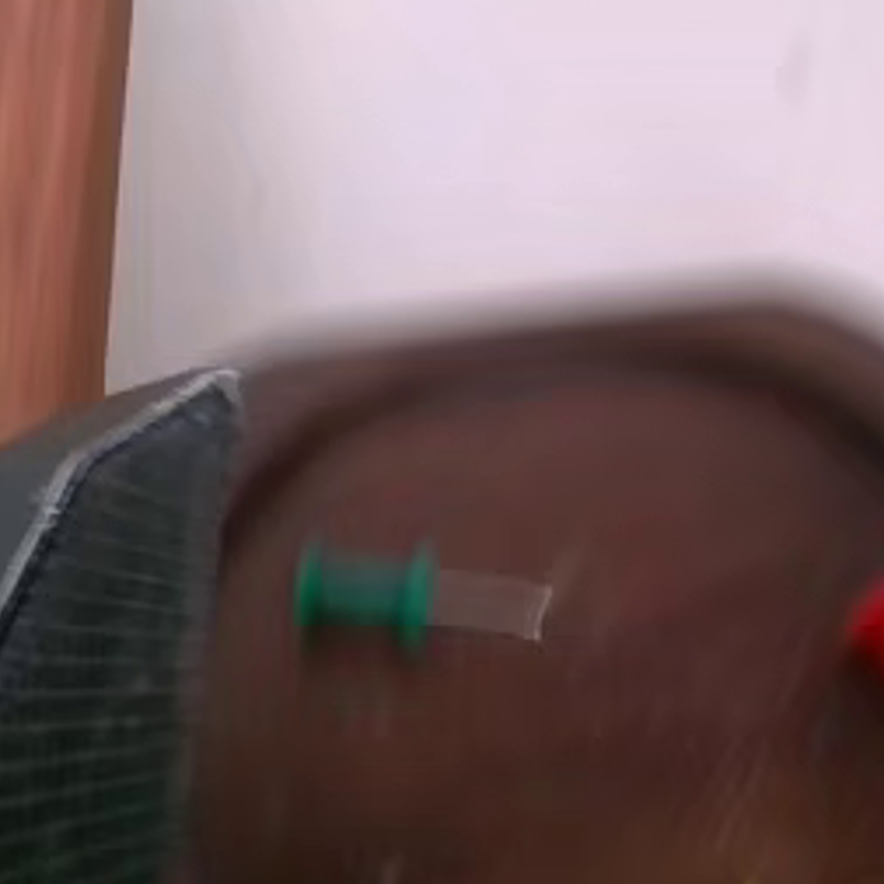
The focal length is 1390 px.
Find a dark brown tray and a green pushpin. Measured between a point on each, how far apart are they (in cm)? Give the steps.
Dark brown tray: at (424, 836), depth ≈ 12.0 cm
Green pushpin: at (361, 592), depth ≈ 13.3 cm
Offset across the image ≈ 2.0 cm
Depth offset = 13.3 - 12.0 = 1.3 cm
Straight-line distance = sqrt(offset across the image^2 + depth offset^2) = sqrt(2.0^2 + 1.3^2) = 2.4 cm
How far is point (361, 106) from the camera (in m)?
0.188
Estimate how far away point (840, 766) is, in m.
0.127
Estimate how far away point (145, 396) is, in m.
0.091
